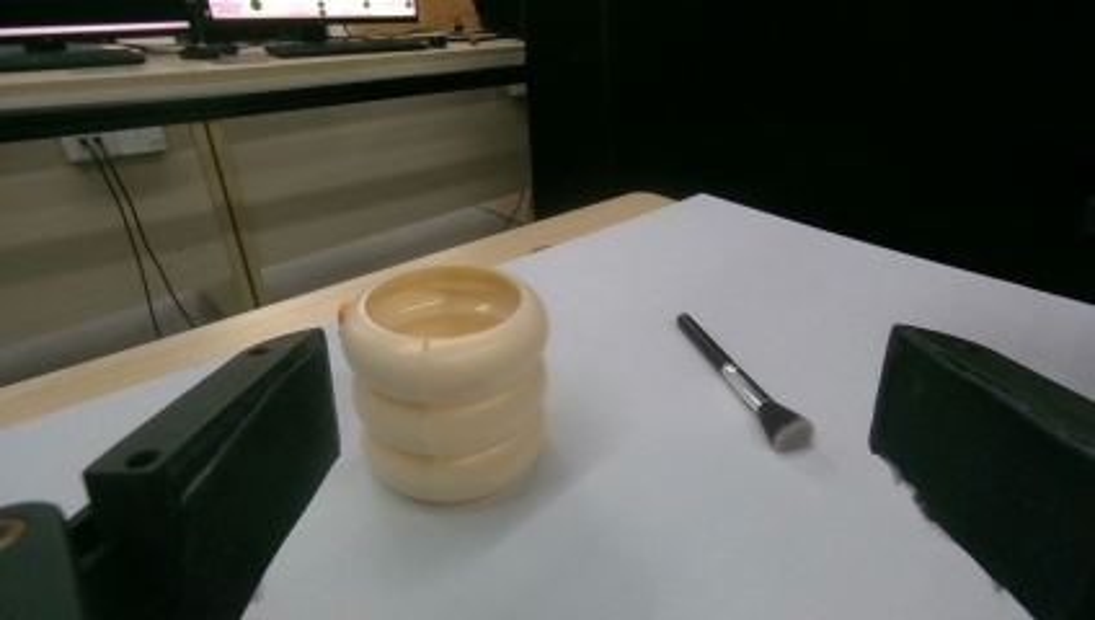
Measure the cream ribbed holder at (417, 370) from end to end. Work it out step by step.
Physical size: about 12.5 cm
Edge pixels: (442, 267), (442, 499)
Size in the image = 499 - 267 = 232 px
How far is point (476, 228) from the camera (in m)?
2.05
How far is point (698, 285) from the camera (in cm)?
51.1
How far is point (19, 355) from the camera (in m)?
1.16
